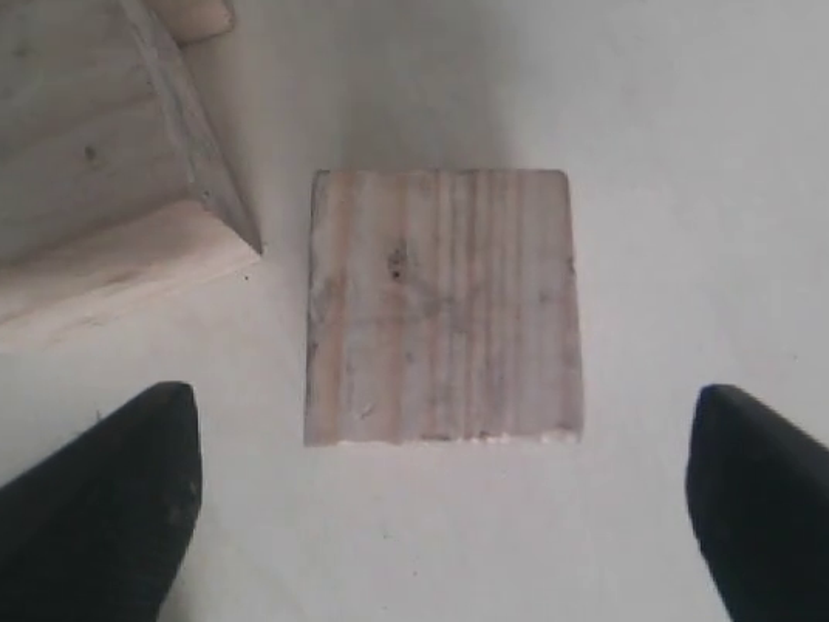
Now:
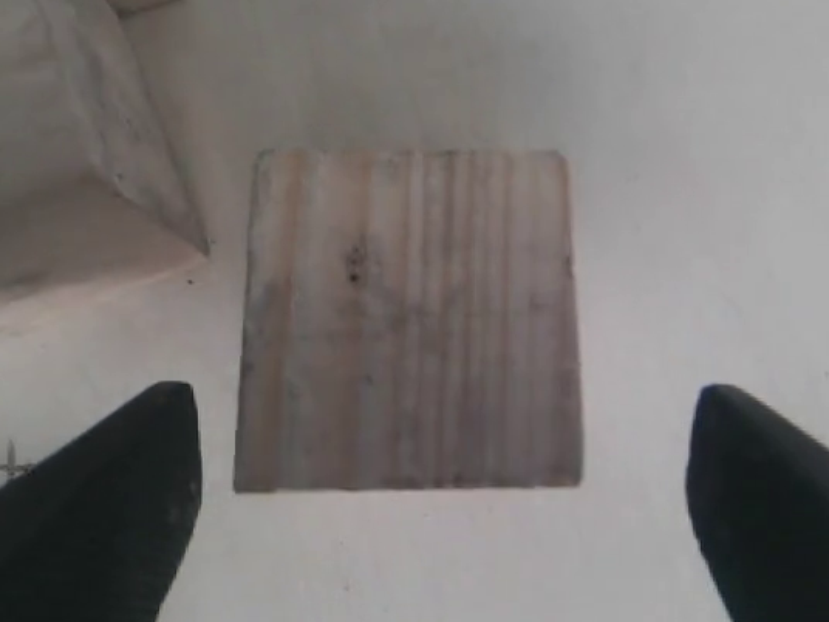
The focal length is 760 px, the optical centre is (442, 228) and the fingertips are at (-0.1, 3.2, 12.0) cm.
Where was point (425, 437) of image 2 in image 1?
[456, 402]
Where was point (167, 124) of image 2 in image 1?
[223, 142]
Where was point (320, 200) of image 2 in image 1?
[367, 211]
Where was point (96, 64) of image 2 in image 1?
[176, 96]
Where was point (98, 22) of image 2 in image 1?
[170, 58]
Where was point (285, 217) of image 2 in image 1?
[339, 225]
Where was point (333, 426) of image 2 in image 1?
[382, 392]
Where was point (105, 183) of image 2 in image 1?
[198, 200]
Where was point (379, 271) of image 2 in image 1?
[416, 269]
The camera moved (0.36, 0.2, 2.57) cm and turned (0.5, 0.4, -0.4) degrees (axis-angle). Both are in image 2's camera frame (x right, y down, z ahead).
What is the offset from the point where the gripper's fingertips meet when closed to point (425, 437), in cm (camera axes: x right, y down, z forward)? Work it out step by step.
Same point in image 1: (456, 402)
Lens distortion: small
With the camera's turn undone = (456, 402) rotated by (-0.5, -0.4, 0.4) degrees = (449, 409)
Disparity in y = 409 - 437 = -28 px
Pixels from centre = 409 - 228 = 181 px
Depth = (focal length * move down - pixels from centre * move ahead) / disparity = (760 * 0.2 - 181 * 2.57) / (-28) = (152 - 465.17) / (-28) = -313.17 / (-28) = 11.2 cm
Right of the camera = (x - centre x) * depth / focal length = (425 - 442) * 11.2 / 760 = -0.3 cm
Down from the camera = (y - centre y) * depth / focal length = (437 - 228) * 11.2 / 760 = 3.1 cm
Offset = (right, down, depth) - fingertips = (-0.3, 3.1, 11.2) - (-0.1, 3.2, 12.0) = (-0.2, -0.1, -0.8) cm
Between the fingers? yes
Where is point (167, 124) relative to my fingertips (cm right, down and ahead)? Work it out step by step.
Same point in image 1: (223, 142)
Lens distortion: small
With the camera's turn undone = (223, 142) rotated by (-0.5, -0.4, 0.4) degrees = (218, 147)
Disparity in x = 218 - 167 = 51 px
Pixels from centre = 218 - 442 = -224 px
Depth = (focal length * move right - pixels from centre * move ahead) / disparity = (760 * 0.36 - (-224) * 2.57) / 51 = (273.6 - (-575.68)) / 51 = 849.28 / 51 = 16.7 cm
Right of the camera = (x - centre x) * depth / focal length = (167 - 442) * 16.7 / 760 = -6.0 cm
Down from the camera = (y - centre y) * depth / focal length = (124 - 228) * 16.7 / 760 = -2.3 cm
Offset = (right, down, depth) - fingertips = (-6.0, -2.3, 16.7) - (-0.1, 3.2, 12.0) = (-5.9, -5.5, 4.7) cm
Between the fingers? no
